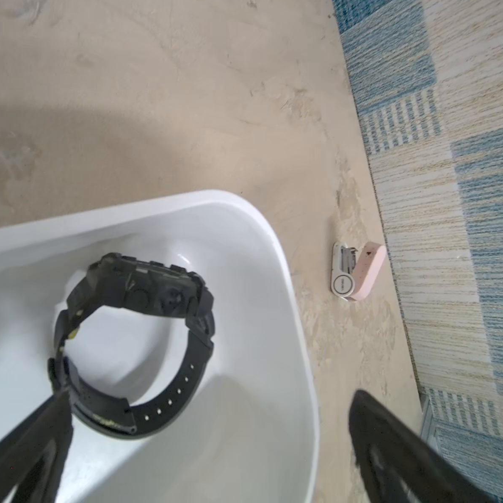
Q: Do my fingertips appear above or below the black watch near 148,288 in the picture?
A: below
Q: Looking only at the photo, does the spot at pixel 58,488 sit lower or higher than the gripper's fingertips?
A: lower
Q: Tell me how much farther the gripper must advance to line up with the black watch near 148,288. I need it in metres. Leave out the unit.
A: 0.034
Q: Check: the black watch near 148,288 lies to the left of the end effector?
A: yes
